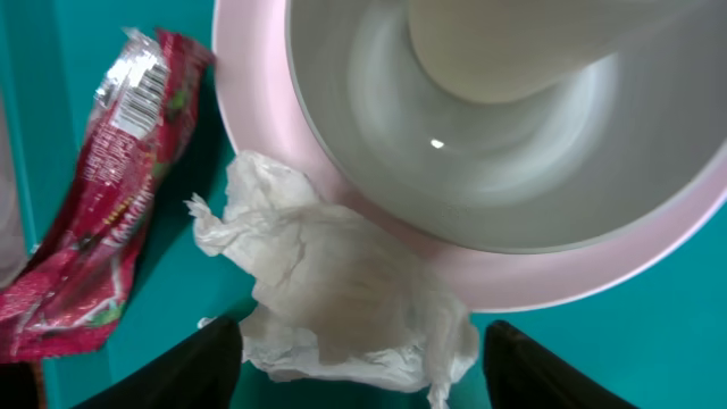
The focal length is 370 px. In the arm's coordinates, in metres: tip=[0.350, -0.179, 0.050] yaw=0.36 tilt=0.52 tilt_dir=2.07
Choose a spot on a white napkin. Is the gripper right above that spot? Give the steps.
White napkin: pixel (357, 319)
Spot straight below the gripper: (363, 325)
Error right in the image: about -0.002 m
Error up in the image: about 0.002 m
Image right, in the arm's axes = (cos(yaw), sin(yaw)) = (cos(0.36), sin(0.36)) = (0.936, 0.352)
Image up, in the arm's axes = (-sin(yaw), cos(yaw)) = (-0.352, 0.936)
Move = error right * image right + error up * image up = -0.002 * (0.936, 0.352) + 0.002 * (-0.352, 0.936) = (-0.003, 0.001) m
New position = tip + move = (0.350, -0.179) + (-0.003, 0.001) = (0.347, -0.178) m
Distance to move = sqrt((-0.003)^2 + 0.001^2) = 0.003 m
Lined up (within 0.02 m)? 0.003 < 0.02, so yes
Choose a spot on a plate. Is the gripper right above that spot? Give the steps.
Plate: pixel (503, 283)
Spot straight below the gripper: (363, 325)
Error right in the image: about 0.046 m
Error up in the image: about 0.009 m
Image right, in the arm's axes = (cos(yaw), sin(yaw)) = (cos(0.36), sin(0.36)) = (0.936, 0.352)
Image up, in the arm's axes = (-sin(yaw), cos(yaw)) = (-0.352, 0.936)
Move = error right * image right + error up * image up = 0.046 * (0.936, 0.352) + 0.009 * (-0.352, 0.936) = (0.040, 0.025) m
New position = tip + move = (0.350, -0.179) + (0.040, 0.025) = (0.390, -0.154) m
Distance to move = sqrt(0.040^2 + 0.025^2) = 0.047 m
Lined up (within 0.02 m)? 0.047 >= 0.02, so no
